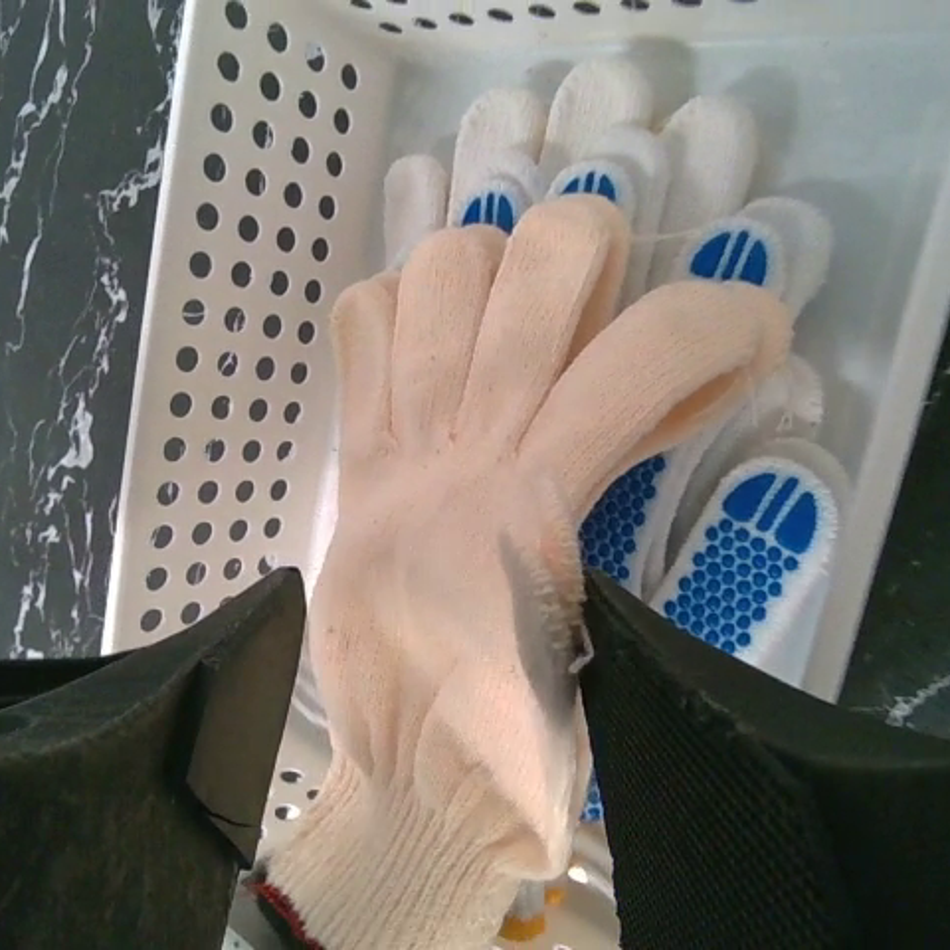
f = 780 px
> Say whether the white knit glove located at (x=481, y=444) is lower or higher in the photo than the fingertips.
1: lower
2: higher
2
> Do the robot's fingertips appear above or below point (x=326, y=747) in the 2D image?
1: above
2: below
1
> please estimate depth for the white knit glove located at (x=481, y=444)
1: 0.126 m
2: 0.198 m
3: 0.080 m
2
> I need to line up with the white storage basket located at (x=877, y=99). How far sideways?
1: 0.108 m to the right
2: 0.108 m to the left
1
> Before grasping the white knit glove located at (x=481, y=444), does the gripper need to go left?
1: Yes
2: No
2
